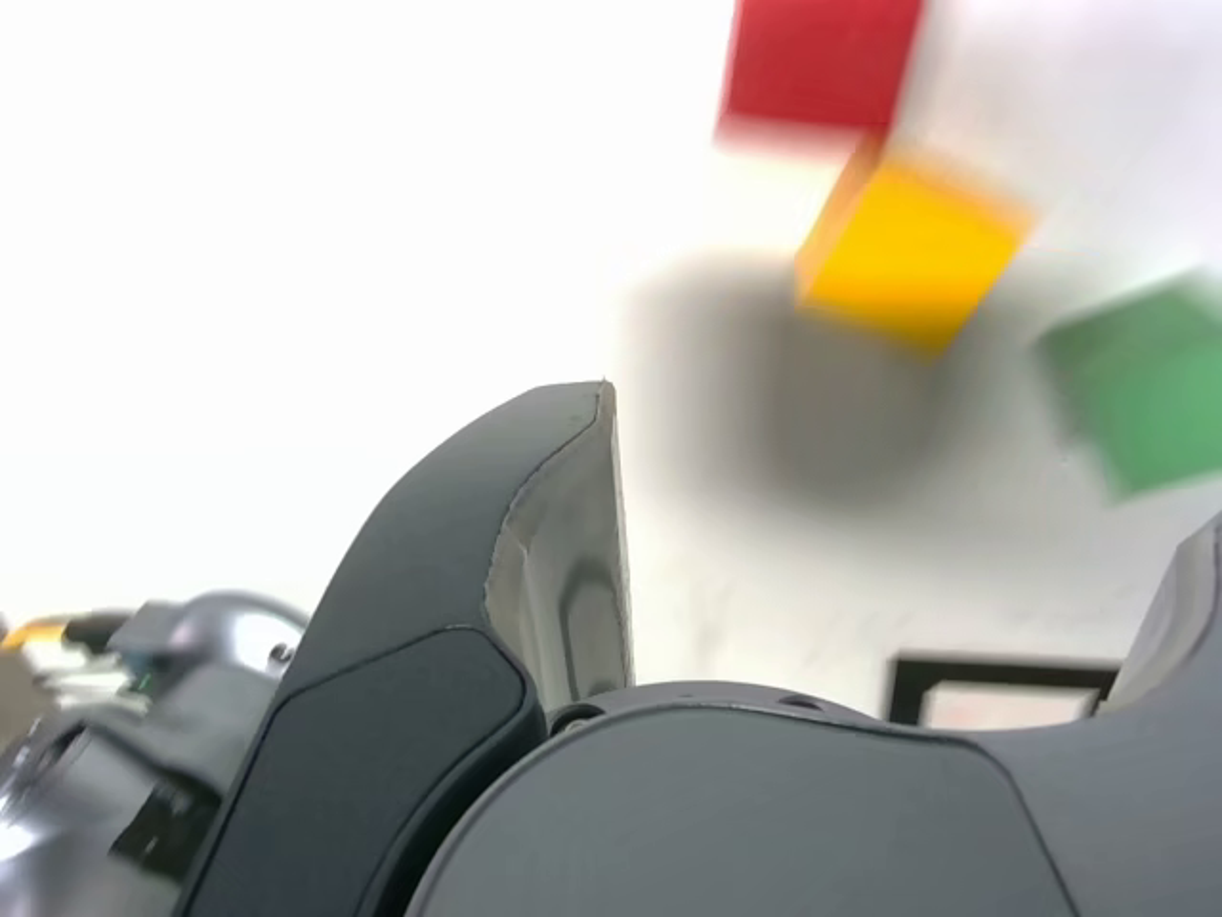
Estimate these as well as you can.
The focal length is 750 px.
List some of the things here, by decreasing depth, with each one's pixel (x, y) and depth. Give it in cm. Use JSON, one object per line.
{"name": "black square frame", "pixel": [913, 677], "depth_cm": 31.6}
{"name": "green cube", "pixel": [1140, 379], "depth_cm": 19.7}

